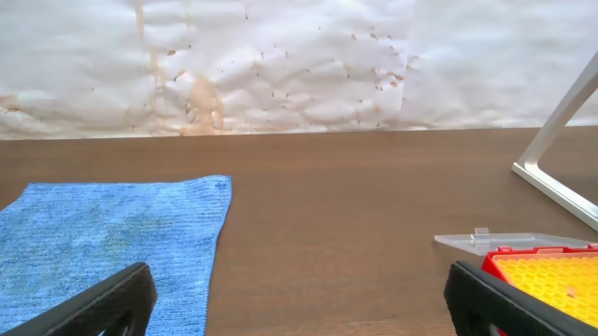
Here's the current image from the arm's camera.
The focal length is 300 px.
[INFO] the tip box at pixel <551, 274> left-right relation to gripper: right
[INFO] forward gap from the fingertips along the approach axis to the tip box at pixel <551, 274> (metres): 0.11
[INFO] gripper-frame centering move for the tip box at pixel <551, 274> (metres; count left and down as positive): -0.19, +0.10
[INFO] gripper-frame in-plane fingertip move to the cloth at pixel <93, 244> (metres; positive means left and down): +0.24, +0.15
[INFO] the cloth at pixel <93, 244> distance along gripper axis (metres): 0.18
